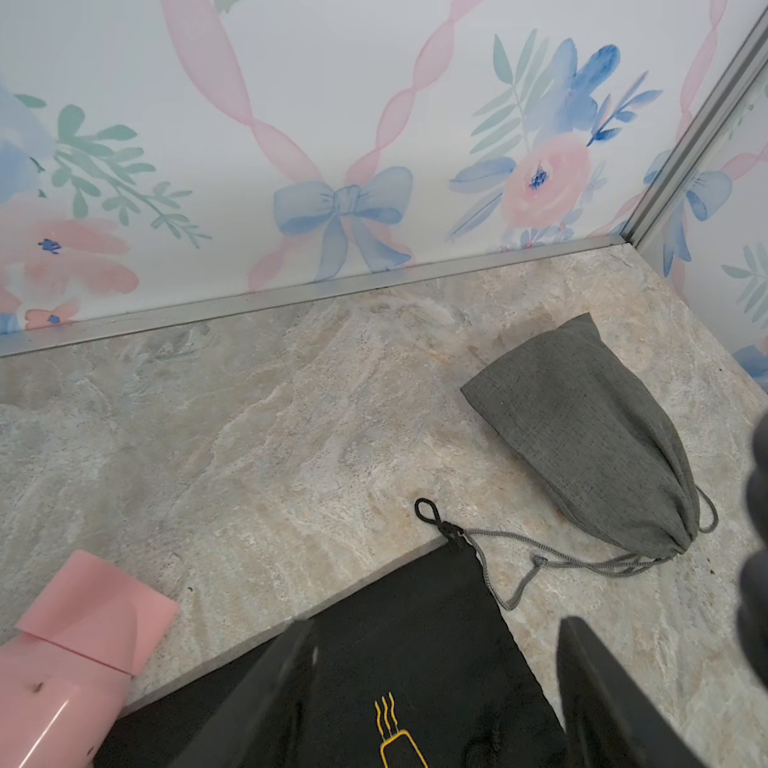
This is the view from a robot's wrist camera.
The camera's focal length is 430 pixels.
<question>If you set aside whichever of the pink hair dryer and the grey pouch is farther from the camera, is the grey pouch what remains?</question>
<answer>No</answer>
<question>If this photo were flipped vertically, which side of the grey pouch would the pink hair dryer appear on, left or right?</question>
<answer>Left</answer>
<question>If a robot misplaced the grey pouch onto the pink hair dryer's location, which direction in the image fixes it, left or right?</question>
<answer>Right</answer>
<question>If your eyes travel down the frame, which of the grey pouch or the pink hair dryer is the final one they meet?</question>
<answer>The pink hair dryer</answer>
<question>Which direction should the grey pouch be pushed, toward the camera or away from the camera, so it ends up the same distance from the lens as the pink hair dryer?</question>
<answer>Toward the camera</answer>
